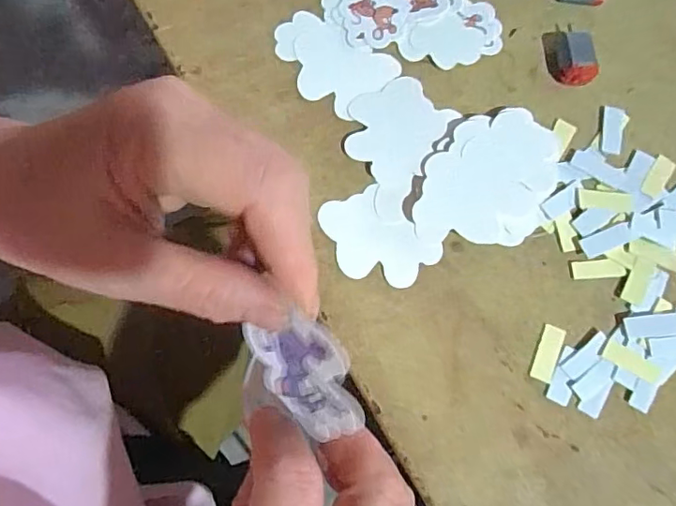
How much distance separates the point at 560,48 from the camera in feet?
1.02

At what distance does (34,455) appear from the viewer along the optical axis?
0.27 metres

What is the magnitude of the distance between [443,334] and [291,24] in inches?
7.71

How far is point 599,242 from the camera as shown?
28.3cm

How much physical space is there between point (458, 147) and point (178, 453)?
1.012 feet

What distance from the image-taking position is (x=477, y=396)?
0.875ft

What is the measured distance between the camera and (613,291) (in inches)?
11.00

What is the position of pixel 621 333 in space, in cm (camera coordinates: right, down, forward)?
(14.2, 4.0, 27.2)

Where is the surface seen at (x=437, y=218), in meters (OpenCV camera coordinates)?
(0.052, -0.018, 0.284)

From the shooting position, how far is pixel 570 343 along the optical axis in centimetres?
27.2

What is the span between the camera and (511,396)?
26.7 cm

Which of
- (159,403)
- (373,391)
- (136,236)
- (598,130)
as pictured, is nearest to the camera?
(136,236)

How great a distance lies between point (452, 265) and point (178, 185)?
16.4 cm

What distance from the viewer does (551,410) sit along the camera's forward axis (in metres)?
0.26

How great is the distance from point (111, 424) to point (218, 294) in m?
0.19

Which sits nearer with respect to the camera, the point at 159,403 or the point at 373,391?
the point at 373,391

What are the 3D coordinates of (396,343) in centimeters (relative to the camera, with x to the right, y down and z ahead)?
(2.9, 4.5, 27.2)

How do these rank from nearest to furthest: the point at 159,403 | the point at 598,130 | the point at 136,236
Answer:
1. the point at 136,236
2. the point at 598,130
3. the point at 159,403

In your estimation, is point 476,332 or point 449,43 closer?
point 476,332

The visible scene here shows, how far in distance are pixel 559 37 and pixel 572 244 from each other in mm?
122

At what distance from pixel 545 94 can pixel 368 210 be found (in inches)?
4.89

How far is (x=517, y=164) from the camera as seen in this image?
0.29m

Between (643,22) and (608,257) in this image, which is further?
(643,22)
